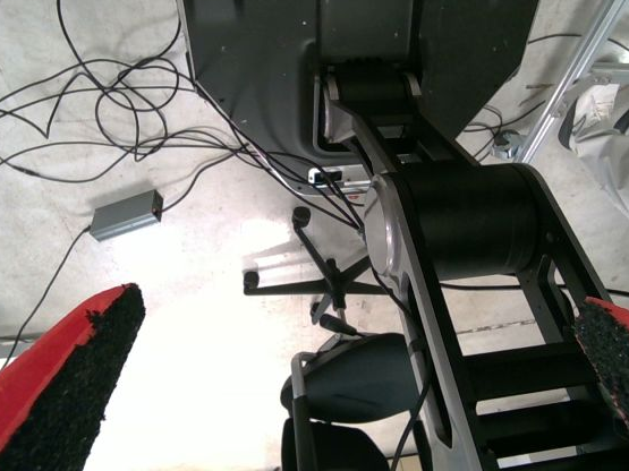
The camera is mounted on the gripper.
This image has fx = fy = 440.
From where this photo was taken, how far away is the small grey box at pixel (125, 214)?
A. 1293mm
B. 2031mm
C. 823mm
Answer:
A
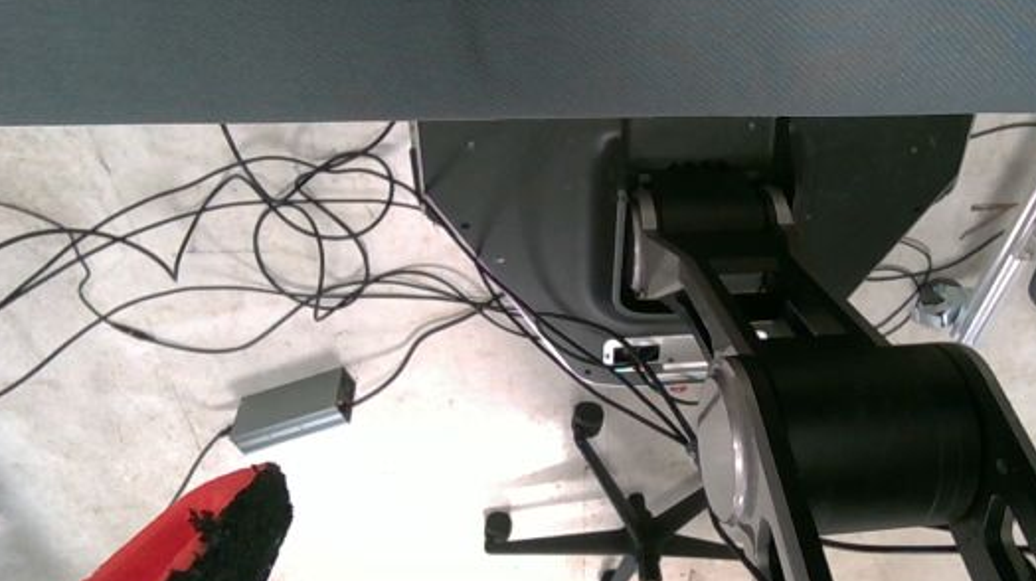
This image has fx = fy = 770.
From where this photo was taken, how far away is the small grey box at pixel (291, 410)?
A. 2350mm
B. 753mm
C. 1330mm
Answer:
C
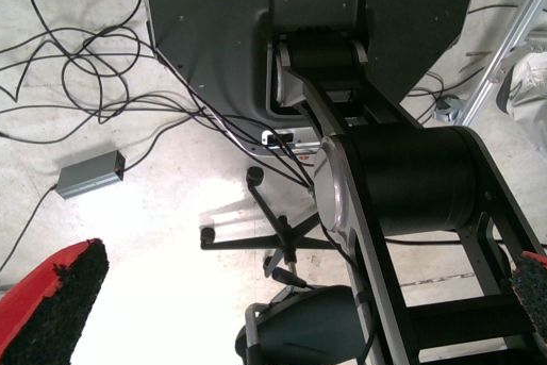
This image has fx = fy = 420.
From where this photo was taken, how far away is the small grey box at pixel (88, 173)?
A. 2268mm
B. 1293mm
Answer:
B
